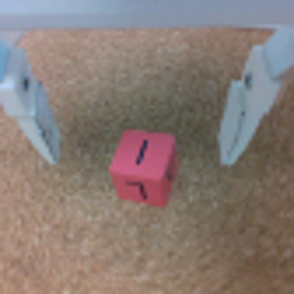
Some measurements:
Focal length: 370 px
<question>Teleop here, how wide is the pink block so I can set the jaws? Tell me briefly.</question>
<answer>Looks like 0.037 m.</answer>
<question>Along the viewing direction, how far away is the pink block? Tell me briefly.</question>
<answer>The depth is 0.226 m.</answer>
